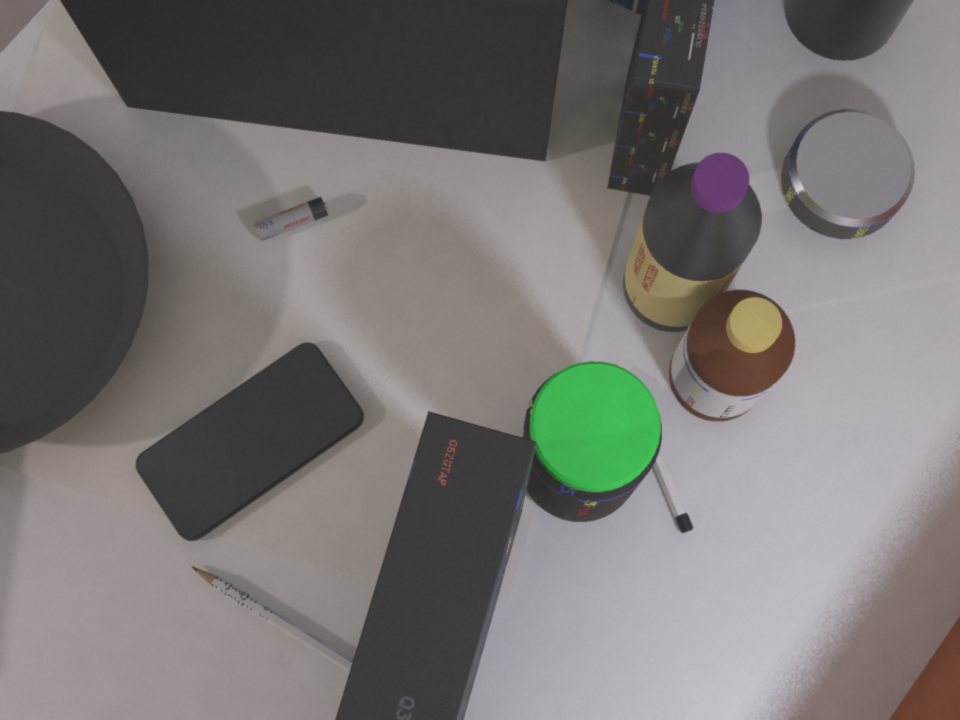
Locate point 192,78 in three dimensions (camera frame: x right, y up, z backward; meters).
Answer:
(-0.190, 0.186, -0.885)

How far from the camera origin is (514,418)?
0.90 meters

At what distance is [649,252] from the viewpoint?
800mm

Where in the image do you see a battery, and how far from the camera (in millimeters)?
[291, 218], 915 millimeters

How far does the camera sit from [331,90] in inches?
34.34

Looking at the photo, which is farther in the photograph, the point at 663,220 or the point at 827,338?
the point at 827,338

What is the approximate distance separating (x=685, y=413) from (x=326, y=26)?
34.5 cm

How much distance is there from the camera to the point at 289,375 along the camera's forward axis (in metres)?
0.90

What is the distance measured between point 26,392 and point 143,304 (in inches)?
4.23

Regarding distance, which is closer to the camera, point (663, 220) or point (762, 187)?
point (663, 220)

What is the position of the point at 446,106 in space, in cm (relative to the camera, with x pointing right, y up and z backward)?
(-2.2, 16.5, -87.1)

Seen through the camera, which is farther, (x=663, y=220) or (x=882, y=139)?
(x=882, y=139)

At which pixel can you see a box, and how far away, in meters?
(659,91), 0.772 meters

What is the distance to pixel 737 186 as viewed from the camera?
2.371 ft

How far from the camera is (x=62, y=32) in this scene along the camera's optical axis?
0.96 metres

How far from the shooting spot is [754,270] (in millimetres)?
922

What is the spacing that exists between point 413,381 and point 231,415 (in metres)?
0.12

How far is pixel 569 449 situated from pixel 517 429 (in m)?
0.15

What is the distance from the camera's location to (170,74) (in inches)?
34.79
